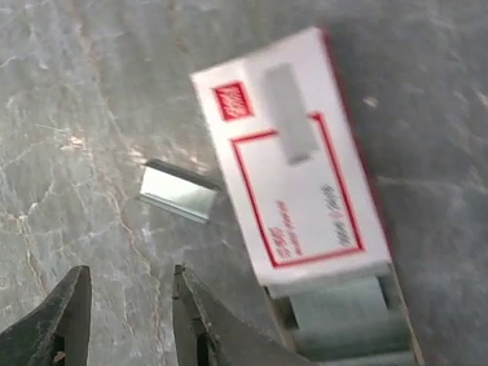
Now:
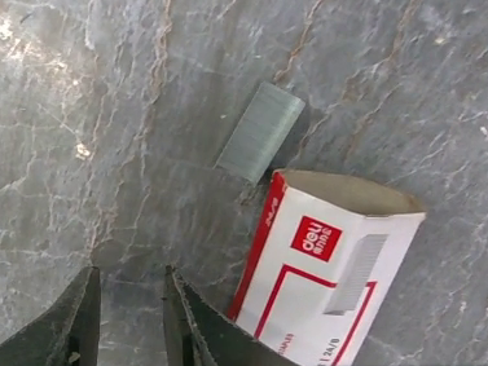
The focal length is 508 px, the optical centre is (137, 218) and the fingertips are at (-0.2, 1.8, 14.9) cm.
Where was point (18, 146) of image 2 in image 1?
[39, 159]
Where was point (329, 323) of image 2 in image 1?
[305, 173]
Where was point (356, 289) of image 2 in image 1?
[301, 125]
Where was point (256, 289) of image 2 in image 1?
[230, 175]
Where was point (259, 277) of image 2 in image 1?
[225, 164]
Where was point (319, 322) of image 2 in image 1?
[294, 177]
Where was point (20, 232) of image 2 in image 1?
[69, 225]
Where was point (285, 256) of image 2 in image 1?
[226, 132]
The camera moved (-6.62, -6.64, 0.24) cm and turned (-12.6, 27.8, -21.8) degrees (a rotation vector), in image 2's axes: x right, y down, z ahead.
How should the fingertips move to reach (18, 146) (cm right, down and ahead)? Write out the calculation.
Match in image 1: (39, 159)
Lens distortion: small
With the camera's turn undone = (39, 159) rotated by (12.6, -27.8, 21.8) degrees = (-214, -90)
Shift in y = -90 - 146 = -236 px
Pixels from centre = -90 - 218 = -308 px
Depth = (focal length * move down - pixels from centre * move ahead) / shift = (508 * (-6.64) - (-308) * 0.24) / (-236) = (-3373.12 - (-73.92)) / (-236) = -3299.2 / (-236) = 14.0 cm
Right of the camera = (x - centre x) * depth / focal length = (18 - 137) * 14.0 / 508 = -3.3 cm
Down from the camera = (y - centre y) * depth / focal length = (146 - 218) * 14.0 / 508 = -2.0 cm
Offset = (right, down, depth) - fingertips = (-3.3, -2.0, 14.0) - (-0.2, 1.8, 14.9) = (-3.1, -3.8, -0.9) cm
Would the fingertips close on that exact spot? no
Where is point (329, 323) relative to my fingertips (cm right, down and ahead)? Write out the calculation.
Match in image 1: (305, 173)
Lens distortion: small
With the camera's turn undone = (305, 173) rotated by (12.6, -27.8, 21.8) degrees = (84, 81)
Shift in x = 84 - 329 = -245 px
Pixels from centre = 84 - 137 = -53 px
Depth = (focal length * move right - pixels from centre * move ahead) / shift = (508 * (-6.62) - (-53) * 0.24) / (-245) = (-3362.96 - (-12.72)) / (-245) = -3350.24 / (-245) = 13.7 cm
Right of the camera = (x - centre x) * depth / focal length = (329 - 137) * 13.7 / 508 = 5.2 cm
Down from the camera = (y - centre y) * depth / focal length = (323 - 218) * 13.7 / 508 = 2.8 cm
Offset = (right, down, depth) - fingertips = (5.2, 2.8, 13.7) - (-0.2, 1.8, 14.9) = (5.4, 1.0, -1.2) cm
Would the fingertips close on that exact spot? no
